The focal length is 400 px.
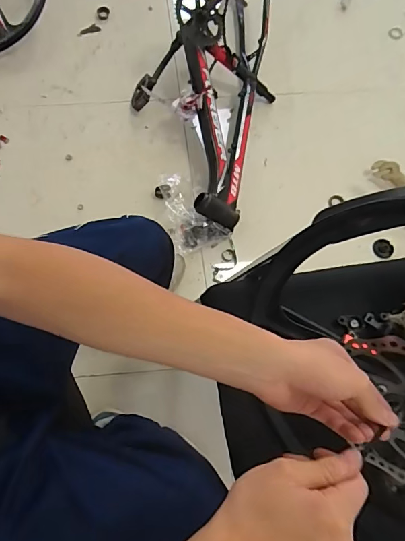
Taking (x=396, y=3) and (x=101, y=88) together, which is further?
(x=396, y=3)

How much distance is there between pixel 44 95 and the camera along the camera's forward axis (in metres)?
1.18

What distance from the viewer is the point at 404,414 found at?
45.0 centimetres

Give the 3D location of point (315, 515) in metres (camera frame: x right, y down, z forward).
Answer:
(0.074, 0.170, 0.299)

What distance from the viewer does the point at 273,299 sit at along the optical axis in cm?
58.4

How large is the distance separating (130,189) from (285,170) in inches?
18.90

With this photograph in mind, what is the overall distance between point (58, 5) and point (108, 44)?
228mm

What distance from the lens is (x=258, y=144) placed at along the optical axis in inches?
50.42

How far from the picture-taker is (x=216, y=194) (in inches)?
43.94

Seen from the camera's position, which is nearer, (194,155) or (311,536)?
(311,536)

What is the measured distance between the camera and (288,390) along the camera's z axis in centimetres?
36.2

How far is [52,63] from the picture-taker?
122.6 cm

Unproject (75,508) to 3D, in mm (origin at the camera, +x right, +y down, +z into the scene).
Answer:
(-143, 262, 425)

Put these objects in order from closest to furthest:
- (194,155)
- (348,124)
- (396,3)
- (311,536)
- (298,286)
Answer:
(311,536) → (298,286) → (194,155) → (348,124) → (396,3)

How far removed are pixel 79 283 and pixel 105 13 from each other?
135.3cm

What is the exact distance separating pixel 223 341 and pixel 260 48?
1.23 m

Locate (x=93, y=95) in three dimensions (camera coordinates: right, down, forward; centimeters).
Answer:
(-36.7, -57.2, 125.9)

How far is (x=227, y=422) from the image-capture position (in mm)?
632

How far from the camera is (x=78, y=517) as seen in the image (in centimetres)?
42.1

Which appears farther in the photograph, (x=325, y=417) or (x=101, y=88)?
(x=101, y=88)

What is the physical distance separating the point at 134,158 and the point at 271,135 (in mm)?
441

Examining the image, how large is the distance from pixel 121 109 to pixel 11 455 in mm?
1061

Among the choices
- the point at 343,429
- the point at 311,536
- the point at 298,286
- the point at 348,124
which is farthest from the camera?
the point at 348,124
